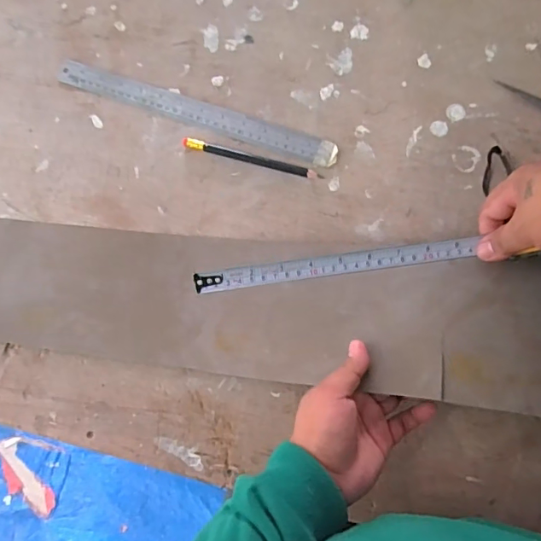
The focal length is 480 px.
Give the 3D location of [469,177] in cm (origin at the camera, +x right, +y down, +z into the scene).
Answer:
(20.0, -9.4, 48.5)

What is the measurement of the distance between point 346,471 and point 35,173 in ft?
1.506

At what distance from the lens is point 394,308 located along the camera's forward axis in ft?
1.435

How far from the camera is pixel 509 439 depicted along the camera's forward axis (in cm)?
45.6

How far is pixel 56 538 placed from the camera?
4.206ft

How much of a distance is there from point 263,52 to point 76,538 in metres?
1.307

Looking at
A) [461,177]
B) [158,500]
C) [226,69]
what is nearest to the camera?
[461,177]

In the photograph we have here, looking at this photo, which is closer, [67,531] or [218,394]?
[218,394]

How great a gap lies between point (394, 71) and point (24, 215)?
1.437ft

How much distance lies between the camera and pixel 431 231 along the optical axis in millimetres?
485

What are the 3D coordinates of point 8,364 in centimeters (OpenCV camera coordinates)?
(-29.0, 10.4, 53.5)

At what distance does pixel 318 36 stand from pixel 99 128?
0.865 ft

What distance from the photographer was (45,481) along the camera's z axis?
1298 millimetres

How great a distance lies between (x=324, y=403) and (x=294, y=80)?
33.9 cm

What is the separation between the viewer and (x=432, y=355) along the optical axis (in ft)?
1.350

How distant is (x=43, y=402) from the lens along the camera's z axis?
52.7cm

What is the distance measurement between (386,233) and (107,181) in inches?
12.21

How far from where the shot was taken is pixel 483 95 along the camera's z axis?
0.492m

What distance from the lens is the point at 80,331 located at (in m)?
0.518

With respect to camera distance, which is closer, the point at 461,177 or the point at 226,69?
the point at 461,177

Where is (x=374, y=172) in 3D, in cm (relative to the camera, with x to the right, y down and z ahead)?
(10.7, -10.1, 49.8)

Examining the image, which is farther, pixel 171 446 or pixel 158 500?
pixel 158 500

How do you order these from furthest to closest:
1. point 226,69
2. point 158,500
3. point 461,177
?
1. point 158,500
2. point 226,69
3. point 461,177
